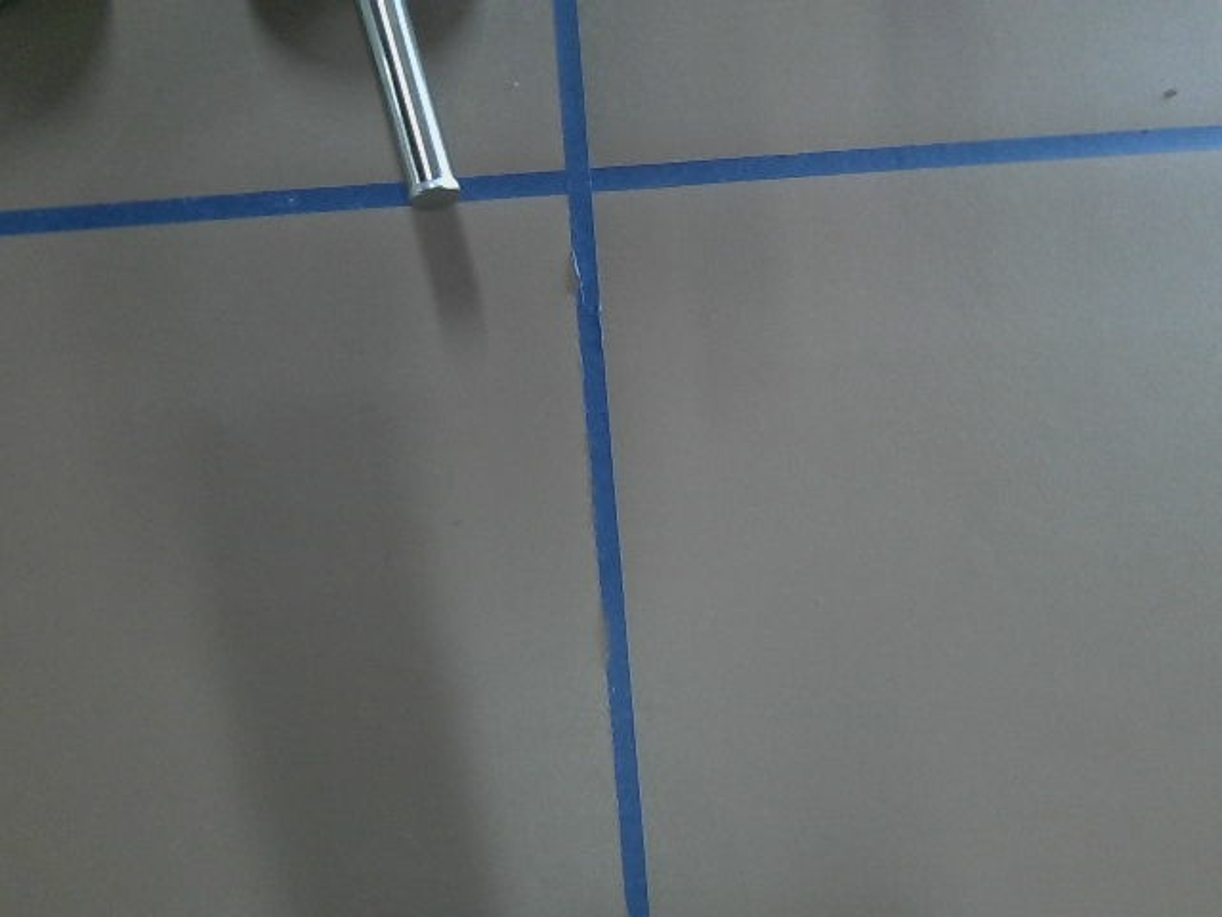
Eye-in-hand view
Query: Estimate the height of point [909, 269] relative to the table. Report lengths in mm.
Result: 0 mm.
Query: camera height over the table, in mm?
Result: 373 mm.
